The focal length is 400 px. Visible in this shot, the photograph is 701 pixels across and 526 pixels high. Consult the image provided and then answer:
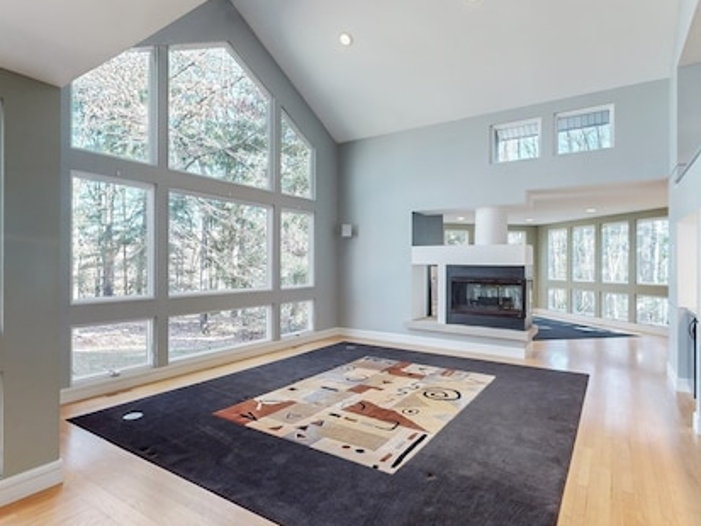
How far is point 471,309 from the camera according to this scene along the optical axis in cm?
633

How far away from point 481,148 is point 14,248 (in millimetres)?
5677

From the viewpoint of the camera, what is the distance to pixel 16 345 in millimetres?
2198

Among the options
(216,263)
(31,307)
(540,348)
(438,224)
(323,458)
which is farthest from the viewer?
(438,224)

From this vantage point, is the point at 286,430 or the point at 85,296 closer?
the point at 286,430

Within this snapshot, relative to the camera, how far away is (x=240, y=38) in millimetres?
5613

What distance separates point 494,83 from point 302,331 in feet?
15.4

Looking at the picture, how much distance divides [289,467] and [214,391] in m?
1.82

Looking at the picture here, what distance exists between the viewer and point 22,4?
5.47 feet

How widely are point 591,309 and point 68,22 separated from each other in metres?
10.2

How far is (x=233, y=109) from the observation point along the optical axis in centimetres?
558

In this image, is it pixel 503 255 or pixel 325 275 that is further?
pixel 325 275

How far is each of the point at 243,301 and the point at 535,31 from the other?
497cm

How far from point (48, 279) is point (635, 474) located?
12.6ft

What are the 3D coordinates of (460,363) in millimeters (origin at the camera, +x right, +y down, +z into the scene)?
(1435, 1331, 5313)

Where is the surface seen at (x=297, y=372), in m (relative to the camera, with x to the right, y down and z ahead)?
(-0.65, 1.33, 4.82)

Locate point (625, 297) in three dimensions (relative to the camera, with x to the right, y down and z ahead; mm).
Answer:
(5620, 717, 8440)

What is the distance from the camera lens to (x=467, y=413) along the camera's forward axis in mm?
3589

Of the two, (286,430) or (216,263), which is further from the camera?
(216,263)

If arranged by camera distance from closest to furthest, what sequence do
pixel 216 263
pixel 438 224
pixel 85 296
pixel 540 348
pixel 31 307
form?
1. pixel 31 307
2. pixel 85 296
3. pixel 216 263
4. pixel 540 348
5. pixel 438 224

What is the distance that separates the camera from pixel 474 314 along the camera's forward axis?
6201 millimetres

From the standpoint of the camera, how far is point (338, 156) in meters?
7.48

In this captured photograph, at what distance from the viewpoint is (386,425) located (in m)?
3.26
